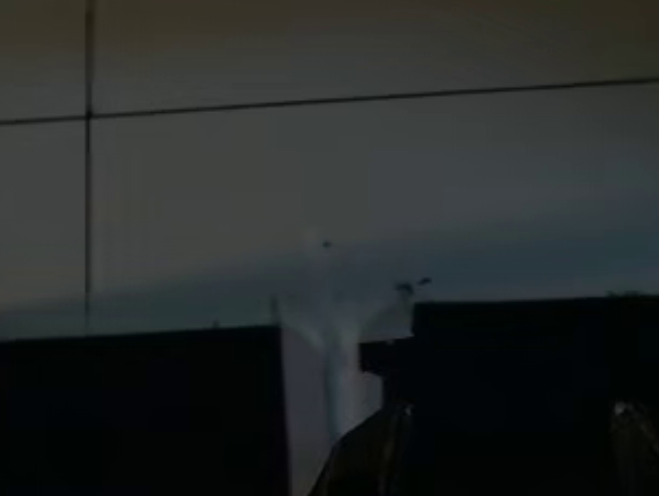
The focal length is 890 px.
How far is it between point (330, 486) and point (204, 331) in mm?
639

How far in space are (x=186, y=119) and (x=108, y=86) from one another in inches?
3.02

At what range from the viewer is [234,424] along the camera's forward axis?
27.21 inches

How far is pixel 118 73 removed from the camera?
2.623 feet

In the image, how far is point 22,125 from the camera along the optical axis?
31.50 inches

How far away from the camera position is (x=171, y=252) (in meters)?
0.740

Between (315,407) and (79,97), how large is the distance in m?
0.336

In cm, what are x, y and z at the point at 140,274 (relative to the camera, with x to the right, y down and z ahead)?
(-14.8, 2.2, 73.9)

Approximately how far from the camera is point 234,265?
728mm

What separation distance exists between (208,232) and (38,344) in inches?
6.27

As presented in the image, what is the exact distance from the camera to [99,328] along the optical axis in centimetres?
73.1

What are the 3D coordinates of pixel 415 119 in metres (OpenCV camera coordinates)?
(0.073, -0.106, 0.750)

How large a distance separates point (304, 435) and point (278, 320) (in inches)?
3.66

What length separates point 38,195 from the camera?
77.7 centimetres

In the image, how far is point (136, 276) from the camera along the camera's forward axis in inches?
29.09

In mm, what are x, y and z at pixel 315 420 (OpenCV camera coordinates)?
(-10, 132, 683)

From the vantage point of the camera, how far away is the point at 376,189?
2.398ft

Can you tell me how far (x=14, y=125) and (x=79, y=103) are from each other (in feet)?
0.191
